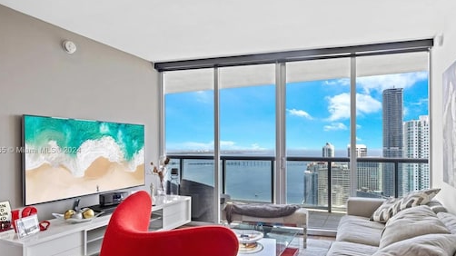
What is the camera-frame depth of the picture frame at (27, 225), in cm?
251.2
